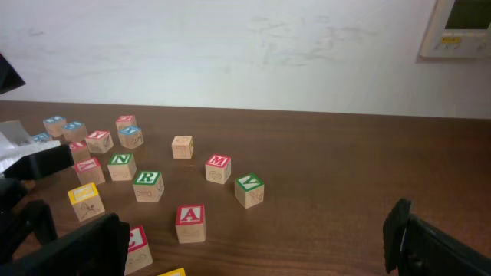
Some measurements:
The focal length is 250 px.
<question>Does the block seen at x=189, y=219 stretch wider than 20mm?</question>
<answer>Yep</answer>
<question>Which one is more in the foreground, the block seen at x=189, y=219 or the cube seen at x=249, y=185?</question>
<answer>The block</answer>
